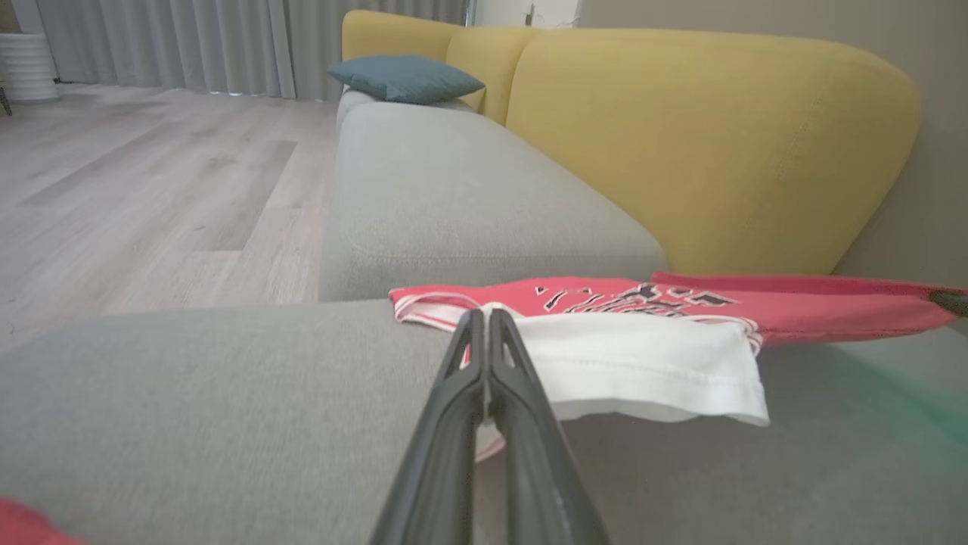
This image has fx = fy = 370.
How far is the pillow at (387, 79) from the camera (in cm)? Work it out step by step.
True size: about 56.8 cm
Opposite edges: (337, 79), (477, 79)
Size in the image = 477 - 337 = 140 px
Distance from the camera = focal length * true size / size in the image = 370 * 56.8 / 140 = 150.1 cm
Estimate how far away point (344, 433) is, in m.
0.212
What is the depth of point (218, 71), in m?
2.732
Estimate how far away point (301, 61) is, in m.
2.869
